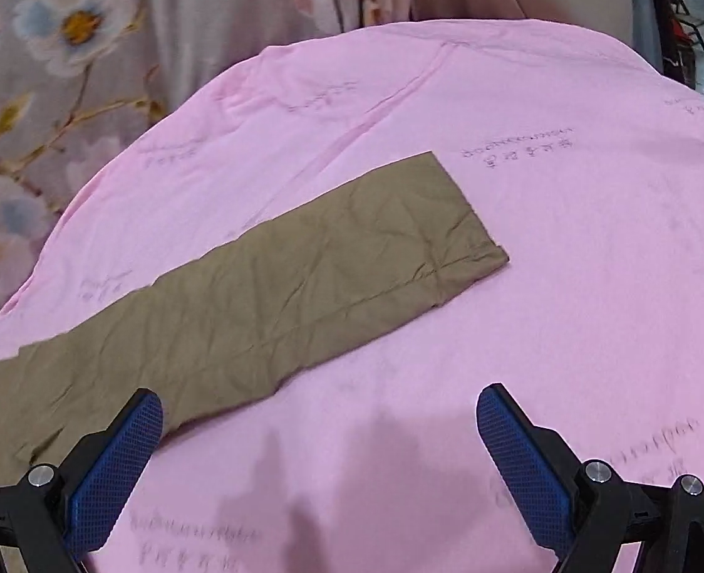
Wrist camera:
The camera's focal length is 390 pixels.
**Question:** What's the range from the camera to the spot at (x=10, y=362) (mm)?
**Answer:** It's 292 millimetres away.

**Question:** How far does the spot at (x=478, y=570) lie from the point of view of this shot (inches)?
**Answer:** 4.8 inches or so.

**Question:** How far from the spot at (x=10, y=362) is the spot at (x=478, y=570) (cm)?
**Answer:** Close to 45.3 centimetres.

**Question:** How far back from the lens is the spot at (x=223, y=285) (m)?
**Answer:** The depth is 0.265 metres.

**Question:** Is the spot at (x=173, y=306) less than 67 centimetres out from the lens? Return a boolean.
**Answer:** True

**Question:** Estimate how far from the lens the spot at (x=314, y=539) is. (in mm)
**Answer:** About 153 millimetres.

